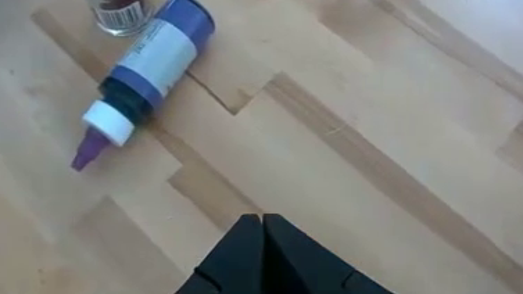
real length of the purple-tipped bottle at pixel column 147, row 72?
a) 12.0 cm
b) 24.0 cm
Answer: a
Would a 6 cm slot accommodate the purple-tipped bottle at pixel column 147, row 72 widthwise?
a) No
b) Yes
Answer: b
